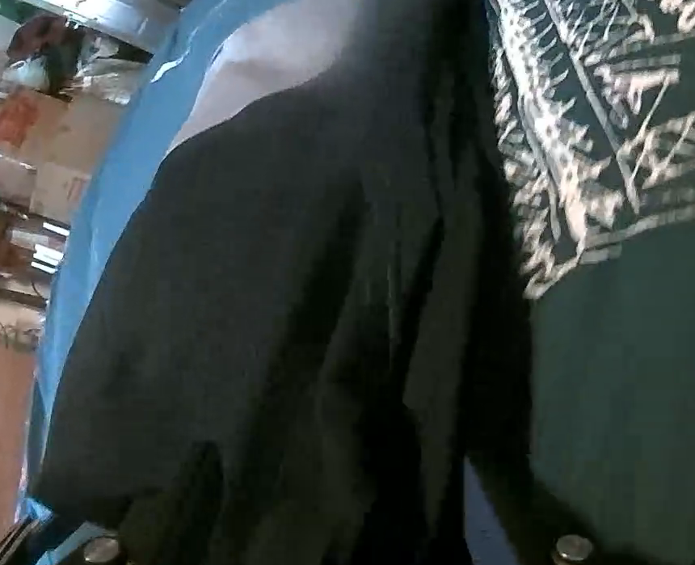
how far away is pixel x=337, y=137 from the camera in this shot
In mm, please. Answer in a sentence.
Along the camera's viewing axis, pixel x=337, y=137 is 194 millimeters out.
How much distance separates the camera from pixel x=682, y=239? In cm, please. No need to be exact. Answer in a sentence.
In camera coordinates, pixel x=682, y=239 has a depth of 9 centimeters.
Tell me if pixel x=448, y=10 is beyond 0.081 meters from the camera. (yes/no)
yes
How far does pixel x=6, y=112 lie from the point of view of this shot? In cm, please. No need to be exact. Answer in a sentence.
The distance between the lens and pixel x=6, y=112 is 163 centimeters.
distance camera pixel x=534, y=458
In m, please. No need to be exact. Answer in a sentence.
Seen from the camera, pixel x=534, y=458 lies at a depth of 0.11 meters.
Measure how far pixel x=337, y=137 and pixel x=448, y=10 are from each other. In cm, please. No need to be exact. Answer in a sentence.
Pixel x=337, y=137 and pixel x=448, y=10 sit about 8 centimeters from each other.
